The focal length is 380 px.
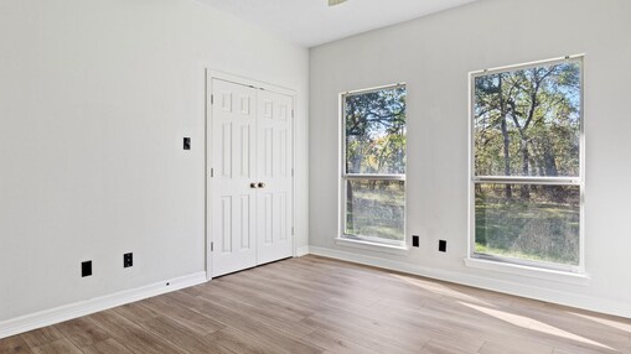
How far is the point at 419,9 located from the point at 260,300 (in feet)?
10.2

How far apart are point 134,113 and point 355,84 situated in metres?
2.46

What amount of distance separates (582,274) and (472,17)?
2.41m

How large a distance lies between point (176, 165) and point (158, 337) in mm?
1519

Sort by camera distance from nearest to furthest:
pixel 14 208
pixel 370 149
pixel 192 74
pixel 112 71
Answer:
pixel 14 208, pixel 112 71, pixel 192 74, pixel 370 149

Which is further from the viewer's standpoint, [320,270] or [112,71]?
[320,270]

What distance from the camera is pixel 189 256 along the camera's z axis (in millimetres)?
3578

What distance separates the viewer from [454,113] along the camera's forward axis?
3743 millimetres

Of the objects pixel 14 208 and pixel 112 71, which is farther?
pixel 112 71

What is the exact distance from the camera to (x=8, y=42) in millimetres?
2410

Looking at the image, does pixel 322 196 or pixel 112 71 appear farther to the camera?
pixel 322 196

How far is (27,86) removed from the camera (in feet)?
8.23

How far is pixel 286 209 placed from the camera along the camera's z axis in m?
4.66

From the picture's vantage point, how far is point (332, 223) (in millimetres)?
4731

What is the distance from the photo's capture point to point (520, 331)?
8.77 ft

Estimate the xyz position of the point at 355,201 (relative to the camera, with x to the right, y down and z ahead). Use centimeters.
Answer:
(47, 29, 462)

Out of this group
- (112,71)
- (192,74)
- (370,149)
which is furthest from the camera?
(370,149)

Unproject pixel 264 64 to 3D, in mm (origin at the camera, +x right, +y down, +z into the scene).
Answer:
(-586, -1288, 4299)

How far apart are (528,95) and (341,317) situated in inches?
98.2

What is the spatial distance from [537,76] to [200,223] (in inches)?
131

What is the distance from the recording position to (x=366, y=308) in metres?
3.05

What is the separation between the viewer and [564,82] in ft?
10.6

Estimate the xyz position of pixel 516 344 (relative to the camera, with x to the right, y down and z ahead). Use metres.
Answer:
(1.25, 1.04, 2.47)
